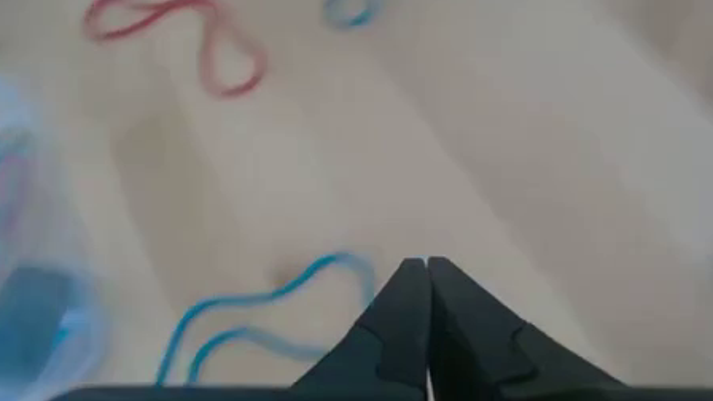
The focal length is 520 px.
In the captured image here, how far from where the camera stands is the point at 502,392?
0.197ft

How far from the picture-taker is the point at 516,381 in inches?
2.40

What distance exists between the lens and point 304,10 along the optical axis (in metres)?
0.273

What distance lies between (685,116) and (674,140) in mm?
11

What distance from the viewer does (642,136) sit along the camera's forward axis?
0.659 ft

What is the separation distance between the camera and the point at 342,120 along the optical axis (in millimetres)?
242

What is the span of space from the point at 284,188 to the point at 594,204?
0.431 feet

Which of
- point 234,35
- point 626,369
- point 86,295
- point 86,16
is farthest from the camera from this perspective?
point 86,16

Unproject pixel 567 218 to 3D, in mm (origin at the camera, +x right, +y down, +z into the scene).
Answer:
(82, 7, 197)

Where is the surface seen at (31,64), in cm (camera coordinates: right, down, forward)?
(-19.6, -8.2, 31.8)

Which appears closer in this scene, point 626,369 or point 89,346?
point 626,369

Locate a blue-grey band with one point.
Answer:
(234, 301)

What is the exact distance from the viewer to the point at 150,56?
11.52 inches

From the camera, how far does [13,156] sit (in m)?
0.292

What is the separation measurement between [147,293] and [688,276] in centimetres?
22.2

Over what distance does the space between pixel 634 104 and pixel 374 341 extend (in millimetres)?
184

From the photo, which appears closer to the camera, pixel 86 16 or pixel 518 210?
pixel 518 210

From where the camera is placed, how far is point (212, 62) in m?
0.278
